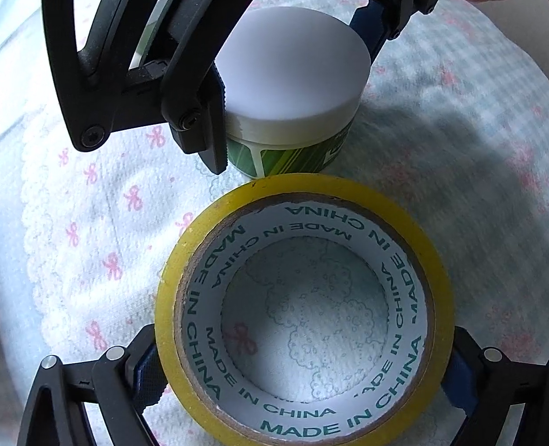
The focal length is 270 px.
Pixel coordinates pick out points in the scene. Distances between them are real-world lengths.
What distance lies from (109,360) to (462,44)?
0.29 m

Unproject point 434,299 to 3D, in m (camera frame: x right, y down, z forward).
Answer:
(0.049, 0.024, 0.071)

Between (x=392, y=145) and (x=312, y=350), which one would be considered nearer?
(x=312, y=350)

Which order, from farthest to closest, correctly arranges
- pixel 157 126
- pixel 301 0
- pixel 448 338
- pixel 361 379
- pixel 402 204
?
pixel 301 0 → pixel 157 126 → pixel 402 204 → pixel 361 379 → pixel 448 338

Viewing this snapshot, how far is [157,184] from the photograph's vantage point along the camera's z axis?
0.13 m

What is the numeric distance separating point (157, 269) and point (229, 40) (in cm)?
9.9

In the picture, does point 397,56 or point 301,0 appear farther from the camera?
point 301,0

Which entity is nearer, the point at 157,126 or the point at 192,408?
the point at 192,408

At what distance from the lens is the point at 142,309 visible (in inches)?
4.35

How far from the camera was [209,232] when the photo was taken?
0.273 ft

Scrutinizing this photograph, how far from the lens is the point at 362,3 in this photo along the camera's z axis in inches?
6.09

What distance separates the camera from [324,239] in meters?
0.11

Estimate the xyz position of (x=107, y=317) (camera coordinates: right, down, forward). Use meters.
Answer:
(-0.084, 0.046, 0.110)

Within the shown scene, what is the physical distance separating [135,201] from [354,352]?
0.408 ft

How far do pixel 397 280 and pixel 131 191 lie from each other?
0.13 meters

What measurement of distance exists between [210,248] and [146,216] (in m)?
0.06

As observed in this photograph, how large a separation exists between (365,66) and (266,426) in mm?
120

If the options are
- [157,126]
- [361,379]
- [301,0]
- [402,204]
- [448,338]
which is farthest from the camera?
[301,0]

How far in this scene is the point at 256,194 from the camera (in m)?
0.09

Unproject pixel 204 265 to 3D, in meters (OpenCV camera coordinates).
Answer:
(-0.023, 0.013, 0.085)

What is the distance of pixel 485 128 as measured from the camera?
0.395 feet

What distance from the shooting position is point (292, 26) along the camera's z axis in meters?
0.08

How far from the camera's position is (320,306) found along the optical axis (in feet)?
0.34
